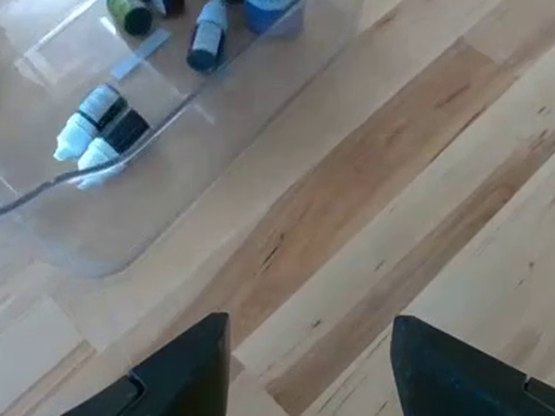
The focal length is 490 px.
Operator: Relative to the hand, does the dark food coloring bottle seen at (206, 50) fall on the left or right?
Robot: Hmm, left.
Operator: how far forward along the gripper's pointing direction is the dark food coloring bottle seen at (206, 50) relative to the finger tips
Report lengths in centimetres. Round it.
Robot: Roughly 21 centimeters.
Operator: How far should the fingers shift up or down, in the wrist frame, to be in line with the dark food coloring bottle seen at (206, 50), in centimetres? Round it.
Robot: Nudge it 7 centimeters up.
